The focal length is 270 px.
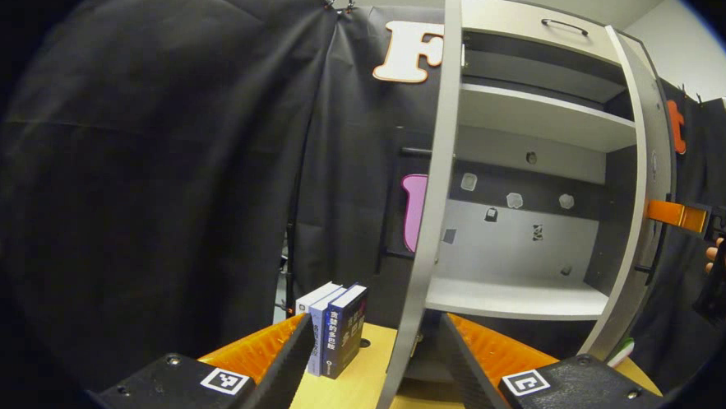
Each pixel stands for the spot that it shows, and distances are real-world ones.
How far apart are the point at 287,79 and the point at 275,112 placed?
0.364ft

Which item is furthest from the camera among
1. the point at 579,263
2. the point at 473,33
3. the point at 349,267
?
the point at 349,267

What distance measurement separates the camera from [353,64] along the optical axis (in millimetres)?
741

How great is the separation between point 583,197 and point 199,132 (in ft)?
3.068

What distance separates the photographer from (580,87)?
1.448ft

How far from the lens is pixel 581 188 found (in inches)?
20.78

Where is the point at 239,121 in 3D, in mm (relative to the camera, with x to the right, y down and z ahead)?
(-273, -205, 506)

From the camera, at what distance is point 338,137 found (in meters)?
0.741

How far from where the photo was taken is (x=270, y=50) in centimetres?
51.4

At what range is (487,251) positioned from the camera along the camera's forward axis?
0.631 m

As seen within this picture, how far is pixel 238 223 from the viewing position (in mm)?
581

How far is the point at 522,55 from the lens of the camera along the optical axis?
413 mm

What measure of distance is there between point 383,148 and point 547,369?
719 millimetres

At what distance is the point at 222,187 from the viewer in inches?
20.33

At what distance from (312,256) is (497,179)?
0.575 meters

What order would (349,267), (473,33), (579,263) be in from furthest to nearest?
1. (349,267)
2. (579,263)
3. (473,33)

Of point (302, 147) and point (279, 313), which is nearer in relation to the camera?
point (302, 147)

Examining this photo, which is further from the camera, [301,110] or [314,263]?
[314,263]

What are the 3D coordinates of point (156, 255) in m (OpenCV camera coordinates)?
(-0.411, 0.114, 0.392)

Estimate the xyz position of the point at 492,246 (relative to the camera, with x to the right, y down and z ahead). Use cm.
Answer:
(34.1, 12.7, 62.5)

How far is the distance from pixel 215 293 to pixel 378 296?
1.656 feet

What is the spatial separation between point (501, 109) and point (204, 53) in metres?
0.622
